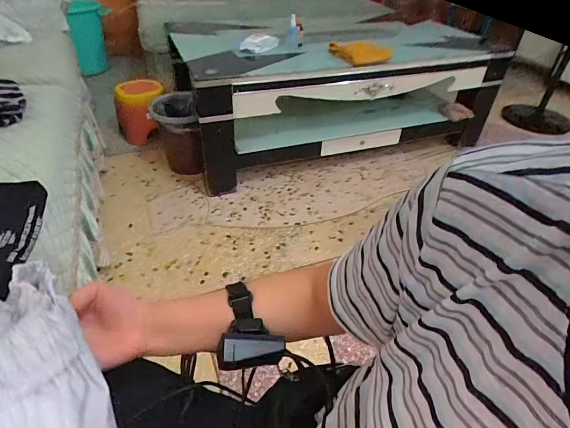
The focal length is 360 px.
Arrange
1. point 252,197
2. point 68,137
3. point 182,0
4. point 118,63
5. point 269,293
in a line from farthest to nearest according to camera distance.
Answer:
1. point 118,63
2. point 182,0
3. point 252,197
4. point 68,137
5. point 269,293

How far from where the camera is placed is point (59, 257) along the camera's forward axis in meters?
0.751

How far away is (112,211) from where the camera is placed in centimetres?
136.7

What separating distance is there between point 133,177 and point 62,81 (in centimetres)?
42.0

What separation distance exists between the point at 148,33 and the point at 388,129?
1.232m

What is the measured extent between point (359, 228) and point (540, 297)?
3.838 feet

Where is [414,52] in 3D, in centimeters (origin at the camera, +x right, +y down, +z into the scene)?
(51.1, -63.6, 143.3)

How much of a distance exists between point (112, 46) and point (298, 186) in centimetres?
140.2

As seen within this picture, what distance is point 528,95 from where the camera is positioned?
2.051m

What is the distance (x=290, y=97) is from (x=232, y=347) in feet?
3.464

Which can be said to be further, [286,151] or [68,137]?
[286,151]

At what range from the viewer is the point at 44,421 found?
0.250 meters

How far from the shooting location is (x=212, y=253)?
125.6cm

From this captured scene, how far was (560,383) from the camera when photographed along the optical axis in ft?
0.572

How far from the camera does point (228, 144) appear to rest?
4.434 feet

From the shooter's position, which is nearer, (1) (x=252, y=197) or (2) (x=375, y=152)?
(1) (x=252, y=197)

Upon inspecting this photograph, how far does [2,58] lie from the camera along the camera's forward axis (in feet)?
4.276

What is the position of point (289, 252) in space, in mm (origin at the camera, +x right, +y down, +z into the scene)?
(16, 134, 1274)

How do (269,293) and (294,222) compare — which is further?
(294,222)

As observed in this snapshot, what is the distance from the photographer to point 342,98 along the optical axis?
4.494 feet

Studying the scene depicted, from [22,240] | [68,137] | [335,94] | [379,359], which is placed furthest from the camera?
[335,94]

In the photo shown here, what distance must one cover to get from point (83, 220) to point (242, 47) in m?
0.754

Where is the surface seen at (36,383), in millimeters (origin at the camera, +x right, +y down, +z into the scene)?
(-171, 116, 251)
